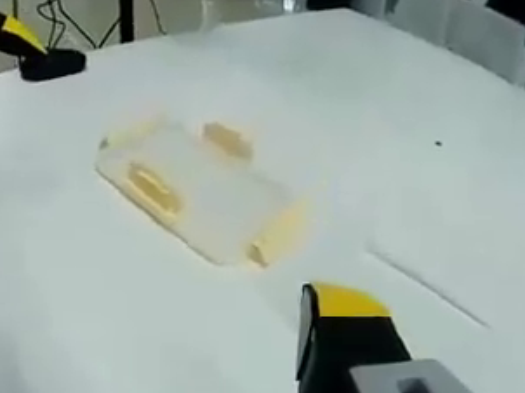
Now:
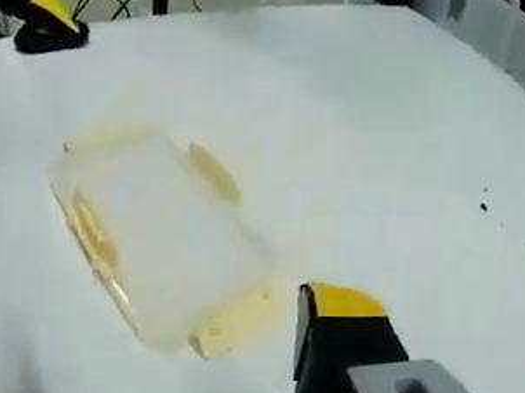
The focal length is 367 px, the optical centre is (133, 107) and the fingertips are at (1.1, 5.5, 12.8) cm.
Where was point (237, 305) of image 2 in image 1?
[272, 229]
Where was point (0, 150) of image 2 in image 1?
[38, 157]
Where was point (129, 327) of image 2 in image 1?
[198, 254]
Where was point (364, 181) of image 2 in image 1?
[343, 139]
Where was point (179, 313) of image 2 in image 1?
[235, 240]
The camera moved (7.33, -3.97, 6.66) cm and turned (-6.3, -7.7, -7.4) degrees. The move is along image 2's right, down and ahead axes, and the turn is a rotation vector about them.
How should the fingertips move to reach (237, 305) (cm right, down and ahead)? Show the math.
Match in image 1: (272, 229)
Lens distortion: too large to triangulate
Depth ≈ 19.9 cm
Right of the camera ≈ 6.4 cm
Down from the camera ≈ 12.3 cm
From the fingertips = (right, down, depth) - fingertips = (6.4, 12.3, 19.9) - (1.1, 5.5, 12.8) = (5.3, 6.8, 7.1) cm
Would closing now pinch that exact spot? no
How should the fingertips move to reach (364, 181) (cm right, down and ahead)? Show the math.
Match in image 1: (343, 139)
Lens distortion: too large to triangulate
Depth ≈ 28.5 cm
Right of the camera ≈ 21.2 cm
Down from the camera ≈ 6.8 cm
From the fingertips = (right, down, depth) - fingertips = (21.2, 6.8, 28.5) - (1.1, 5.5, 12.8) = (20.1, 1.3, 15.7) cm
Would closing now pinch that exact spot? no
